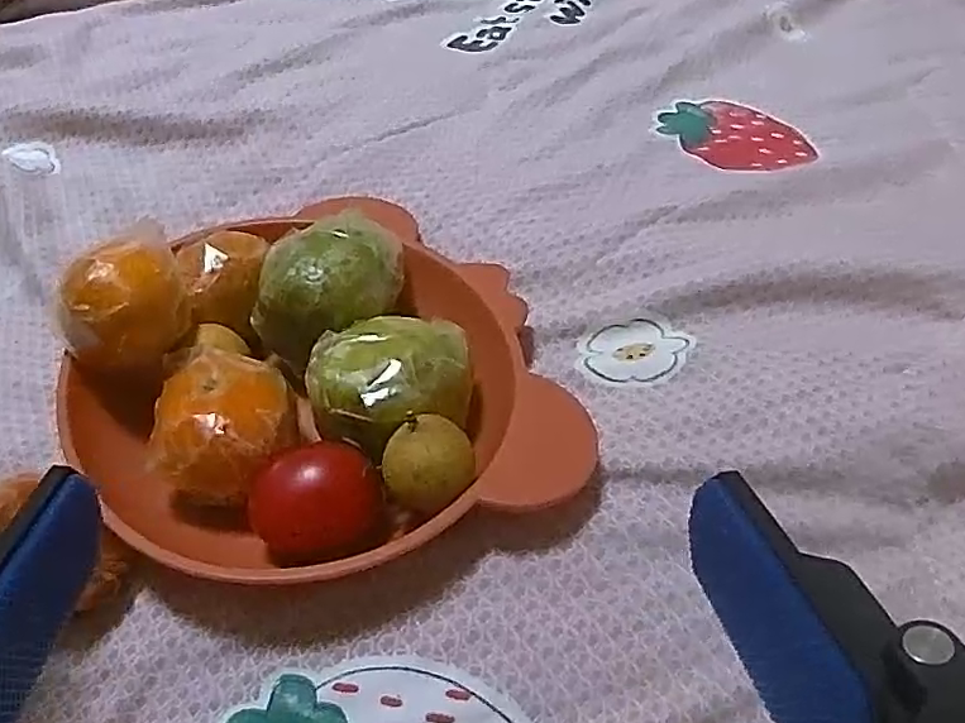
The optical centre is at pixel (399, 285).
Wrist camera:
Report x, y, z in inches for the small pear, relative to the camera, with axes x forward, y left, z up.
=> (7.1, -0.3, -1.8)
